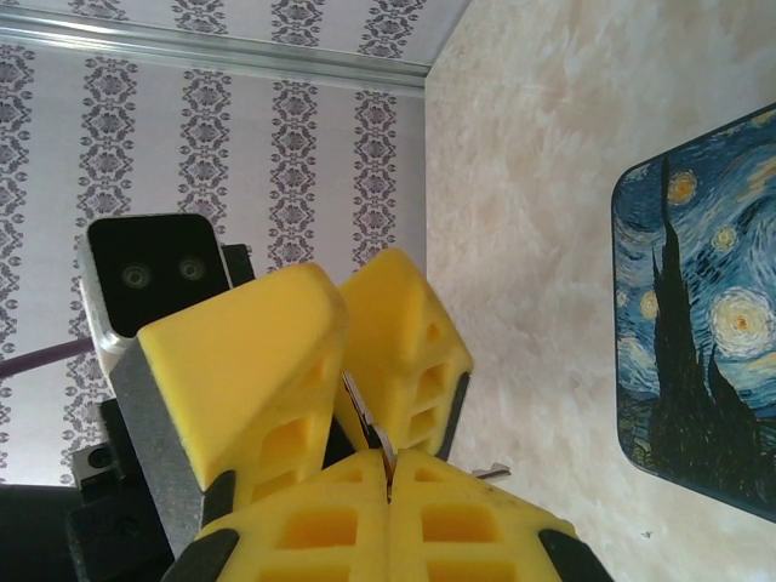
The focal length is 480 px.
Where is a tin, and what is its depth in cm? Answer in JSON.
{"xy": [703, 338], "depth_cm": 16.8}
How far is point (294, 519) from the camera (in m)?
0.071
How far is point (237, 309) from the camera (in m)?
0.087
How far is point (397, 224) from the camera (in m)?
0.788
